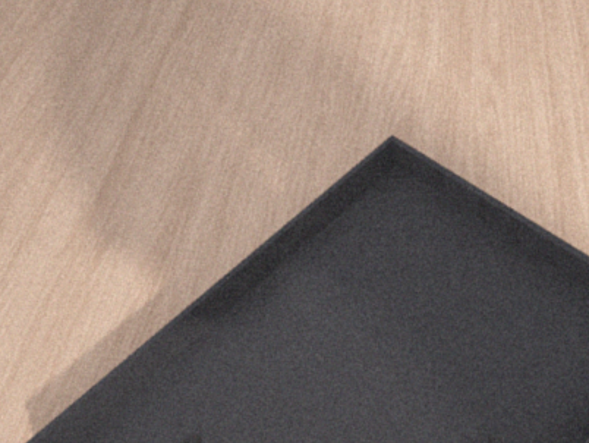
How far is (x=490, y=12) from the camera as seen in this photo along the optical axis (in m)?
0.378

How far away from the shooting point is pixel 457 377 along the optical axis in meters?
0.237

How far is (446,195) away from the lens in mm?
294

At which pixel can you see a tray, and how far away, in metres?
(365, 387), 0.247 metres

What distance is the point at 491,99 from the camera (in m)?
0.331

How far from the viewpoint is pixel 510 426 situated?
0.218m

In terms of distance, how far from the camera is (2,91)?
0.513m

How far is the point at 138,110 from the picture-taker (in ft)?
1.423

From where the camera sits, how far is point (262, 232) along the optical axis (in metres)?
0.324
